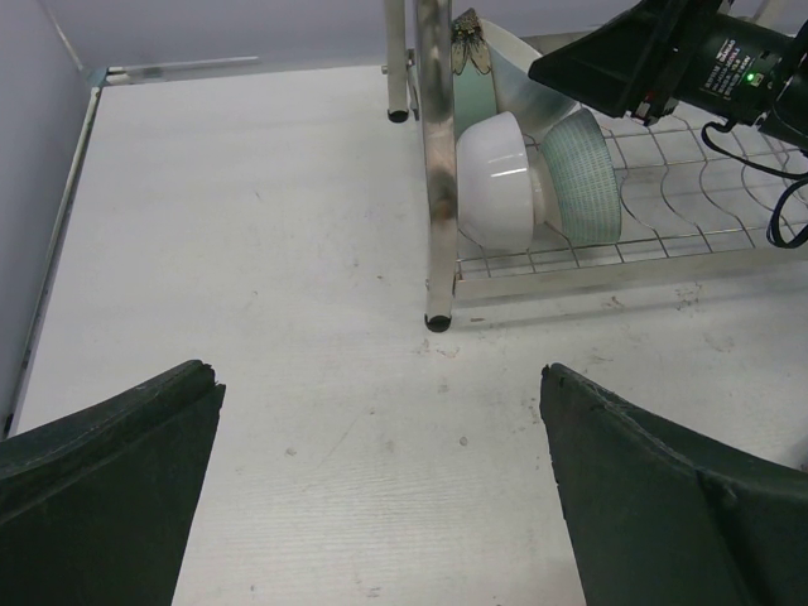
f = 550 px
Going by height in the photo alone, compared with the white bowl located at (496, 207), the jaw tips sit lower.
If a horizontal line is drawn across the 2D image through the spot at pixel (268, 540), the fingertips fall above it.
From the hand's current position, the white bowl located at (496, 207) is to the right.
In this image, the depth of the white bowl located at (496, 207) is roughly 15.9 inches.
